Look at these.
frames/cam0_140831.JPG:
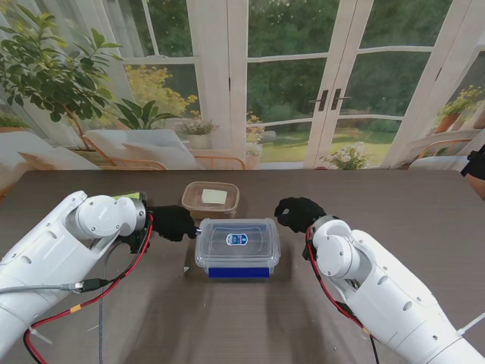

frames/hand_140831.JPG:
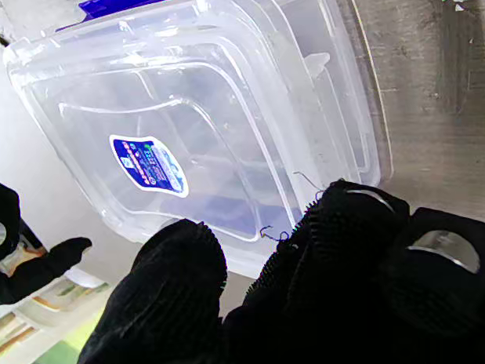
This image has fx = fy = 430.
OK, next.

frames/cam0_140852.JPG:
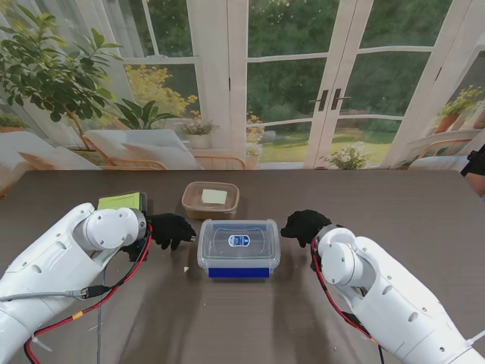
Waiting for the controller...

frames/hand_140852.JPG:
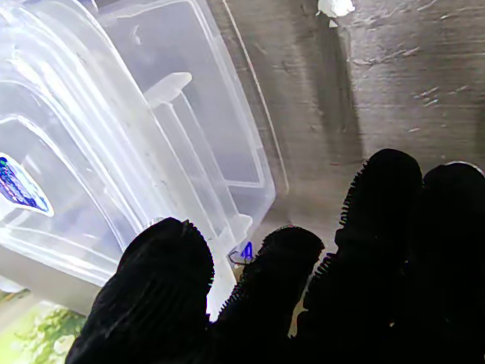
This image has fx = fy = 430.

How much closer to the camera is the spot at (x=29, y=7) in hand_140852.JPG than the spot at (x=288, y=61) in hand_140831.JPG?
2.9 centimetres
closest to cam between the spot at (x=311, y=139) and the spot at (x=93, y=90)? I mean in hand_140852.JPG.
the spot at (x=93, y=90)
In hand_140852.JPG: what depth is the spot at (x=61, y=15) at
12.4 centimetres
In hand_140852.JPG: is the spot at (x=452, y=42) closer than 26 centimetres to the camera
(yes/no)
yes
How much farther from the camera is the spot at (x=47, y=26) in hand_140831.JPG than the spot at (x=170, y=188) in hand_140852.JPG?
22.9 centimetres
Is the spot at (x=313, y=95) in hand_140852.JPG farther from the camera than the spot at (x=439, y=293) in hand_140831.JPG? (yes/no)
yes
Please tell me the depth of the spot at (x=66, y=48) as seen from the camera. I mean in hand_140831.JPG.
22.8 centimetres
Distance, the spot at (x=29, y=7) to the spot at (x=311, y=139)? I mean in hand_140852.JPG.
11.2 centimetres
